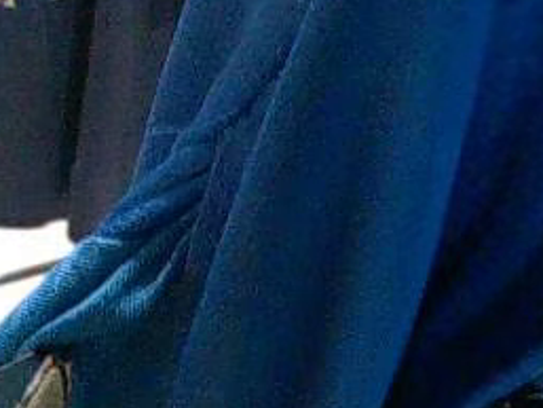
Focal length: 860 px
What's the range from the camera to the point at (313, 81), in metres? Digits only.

0.086

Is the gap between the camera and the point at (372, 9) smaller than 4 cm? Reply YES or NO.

NO.

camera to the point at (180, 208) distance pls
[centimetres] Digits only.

11.2

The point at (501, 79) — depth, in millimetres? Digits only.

87

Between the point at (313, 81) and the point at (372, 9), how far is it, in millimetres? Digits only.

9

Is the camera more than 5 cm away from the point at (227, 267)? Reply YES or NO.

YES.

